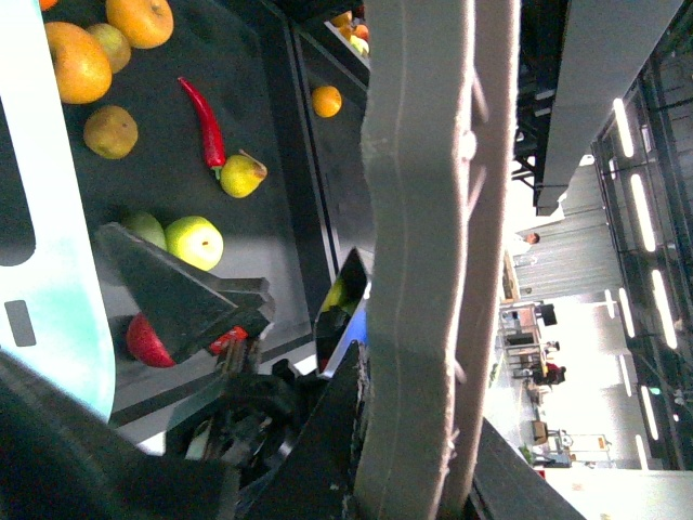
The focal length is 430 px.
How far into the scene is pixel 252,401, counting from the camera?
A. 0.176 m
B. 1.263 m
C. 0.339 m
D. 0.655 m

A. 0.176 m

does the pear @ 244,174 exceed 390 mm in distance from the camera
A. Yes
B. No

A. Yes

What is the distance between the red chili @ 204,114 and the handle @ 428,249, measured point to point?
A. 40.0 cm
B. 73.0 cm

B. 73.0 cm

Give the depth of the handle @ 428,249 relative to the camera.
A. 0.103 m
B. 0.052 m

B. 0.052 m

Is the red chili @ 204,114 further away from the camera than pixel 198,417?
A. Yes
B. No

A. Yes

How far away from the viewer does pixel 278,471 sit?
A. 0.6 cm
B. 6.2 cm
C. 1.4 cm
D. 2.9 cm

B. 6.2 cm

